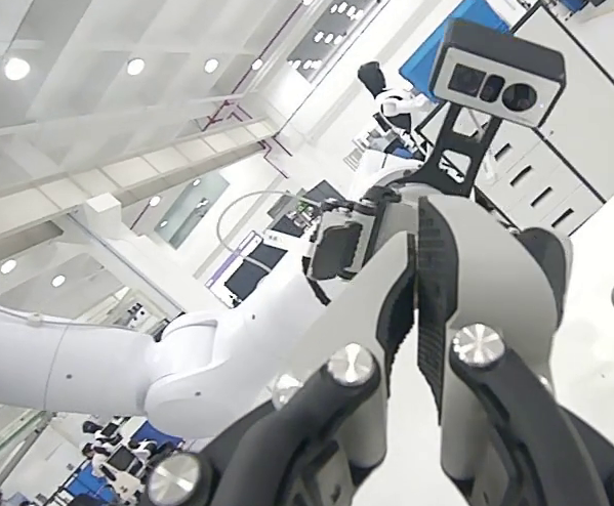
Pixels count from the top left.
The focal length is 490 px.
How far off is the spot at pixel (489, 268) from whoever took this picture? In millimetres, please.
~94 millimetres

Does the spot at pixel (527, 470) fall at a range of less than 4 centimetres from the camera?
no

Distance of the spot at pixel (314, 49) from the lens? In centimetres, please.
~587.7 centimetres

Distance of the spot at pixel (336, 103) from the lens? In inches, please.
~217.1 inches

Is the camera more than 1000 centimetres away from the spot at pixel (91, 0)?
no

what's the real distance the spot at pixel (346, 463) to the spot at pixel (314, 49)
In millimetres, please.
~6313 millimetres

